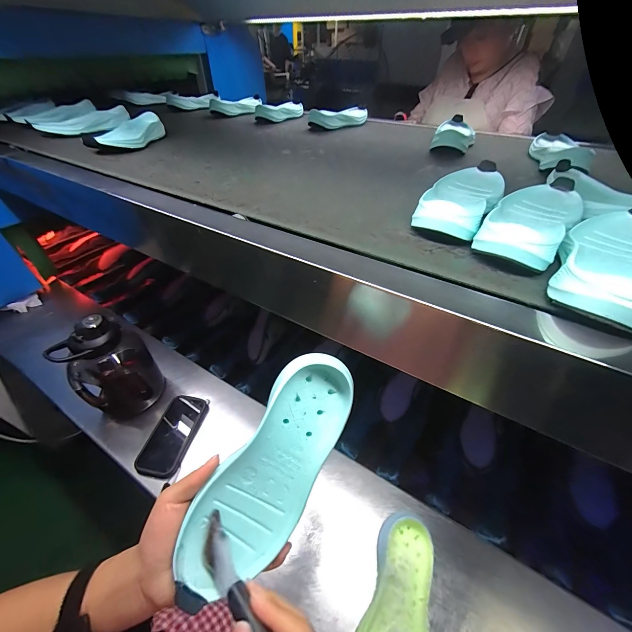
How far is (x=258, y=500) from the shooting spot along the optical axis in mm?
259

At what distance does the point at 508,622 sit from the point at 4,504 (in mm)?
2014

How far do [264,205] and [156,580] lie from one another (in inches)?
15.85

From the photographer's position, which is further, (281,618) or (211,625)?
(211,625)

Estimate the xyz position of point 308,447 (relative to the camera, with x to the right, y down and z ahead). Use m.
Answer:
(-0.007, 0.122, 0.265)

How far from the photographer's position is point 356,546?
0.622 meters

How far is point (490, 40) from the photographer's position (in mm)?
911

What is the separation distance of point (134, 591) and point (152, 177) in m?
0.545

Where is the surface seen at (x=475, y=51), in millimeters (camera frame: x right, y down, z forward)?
(525, -871, 941)

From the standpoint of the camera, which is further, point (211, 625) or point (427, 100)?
point (427, 100)

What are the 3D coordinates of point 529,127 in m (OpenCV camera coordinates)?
(0.699, -0.619, 0.939)

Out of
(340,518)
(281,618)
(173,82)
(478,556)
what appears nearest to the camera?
(281,618)

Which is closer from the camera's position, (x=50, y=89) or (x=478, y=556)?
(x=478, y=556)

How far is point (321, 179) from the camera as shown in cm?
46.8

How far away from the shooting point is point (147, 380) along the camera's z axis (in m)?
0.665

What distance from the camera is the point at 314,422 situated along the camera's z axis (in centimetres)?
27.0

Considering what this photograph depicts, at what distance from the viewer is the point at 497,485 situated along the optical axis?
22.43 inches

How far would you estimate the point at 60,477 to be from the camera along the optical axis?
4.758 ft

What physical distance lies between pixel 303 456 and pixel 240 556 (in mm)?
95

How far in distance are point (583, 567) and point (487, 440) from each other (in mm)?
217

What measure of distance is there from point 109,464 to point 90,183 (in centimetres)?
162.2

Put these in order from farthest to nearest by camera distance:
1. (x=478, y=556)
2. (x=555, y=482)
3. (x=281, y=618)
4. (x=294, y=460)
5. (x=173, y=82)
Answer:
(x=173, y=82), (x=555, y=482), (x=478, y=556), (x=294, y=460), (x=281, y=618)

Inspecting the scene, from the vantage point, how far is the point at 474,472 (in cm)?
58.6
